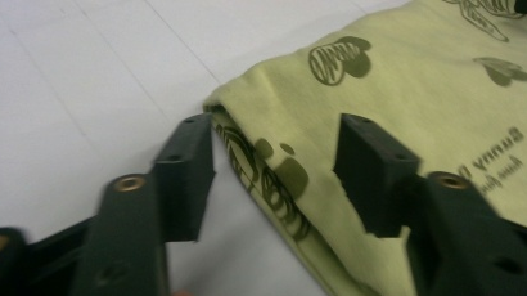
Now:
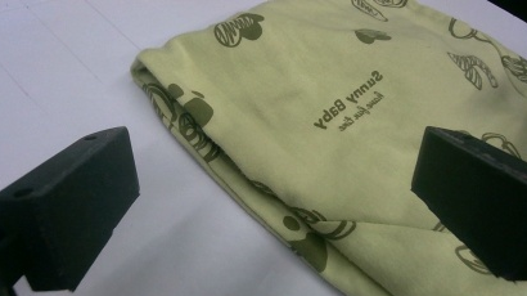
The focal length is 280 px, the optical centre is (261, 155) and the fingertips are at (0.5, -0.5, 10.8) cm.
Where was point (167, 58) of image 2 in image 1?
[250, 96]
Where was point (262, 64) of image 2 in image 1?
[369, 113]
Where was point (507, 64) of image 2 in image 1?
out of view
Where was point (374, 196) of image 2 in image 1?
out of view
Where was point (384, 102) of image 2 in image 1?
[523, 172]
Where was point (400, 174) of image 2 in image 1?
out of view
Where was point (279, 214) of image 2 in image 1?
out of view
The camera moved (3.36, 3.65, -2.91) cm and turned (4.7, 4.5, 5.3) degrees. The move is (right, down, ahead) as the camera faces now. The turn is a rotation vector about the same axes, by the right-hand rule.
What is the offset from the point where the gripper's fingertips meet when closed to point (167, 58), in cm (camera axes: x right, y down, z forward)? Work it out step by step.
Match in image 1: (250, 96)
Lens distortion: small
With the camera's turn undone = (250, 96) rotated by (-4.7, -4.5, -5.3) degrees = (224, 122)
Parallax in y = 122 - 58 = 64 px
Pixels from centre = 122 - 155 = -33 px
Depth = (focal length * move down - pixels from centre * move ahead) / parallax = (280 * 3.65 - (-33) * (-2.91)) / 64 = (1022 - 96.03) / 64 = 925.97 / 64 = 14.5 cm
Right of the camera = (x - centre x) * depth / focal length = (167 - 261) * 14.5 / 280 = -4.9 cm
Down from the camera = (y - centre y) * depth / focal length = (58 - 155) * 14.5 / 280 = -5.0 cm
Offset = (right, down, depth) - fingertips = (-4.9, -5.0, 14.5) - (0.5, -0.5, 10.8) = (-5.4, -4.5, 3.7) cm
Between the fingers? no
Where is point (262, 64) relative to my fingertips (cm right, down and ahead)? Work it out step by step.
Match in image 1: (369, 113)
Lens distortion: small
With the camera's turn undone = (369, 113) rotated by (-4.7, -4.5, -5.3) degrees = (340, 129)
Parallax in x = 340 - 262 = 78 px
Pixels from centre = 340 - 261 = 79 px
Depth = (focal length * move right - pixels from centre * move ahead) / parallax = (280 * 3.36 - 79 * (-2.91)) / 78 = (940.8 - (-229.89)) / 78 = 1170.69 / 78 = 15.0 cm
Right of the camera = (x - centre x) * depth / focal length = (262 - 261) * 15.0 / 280 = 0.1 cm
Down from the camera = (y - centre y) * depth / focal length = (64 - 155) * 15.0 / 280 = -4.9 cm
Offset = (right, down, depth) - fingertips = (0.1, -4.9, 15.0) - (0.5, -0.5, 10.8) = (-0.4, -4.4, 4.2) cm
Between the fingers? no
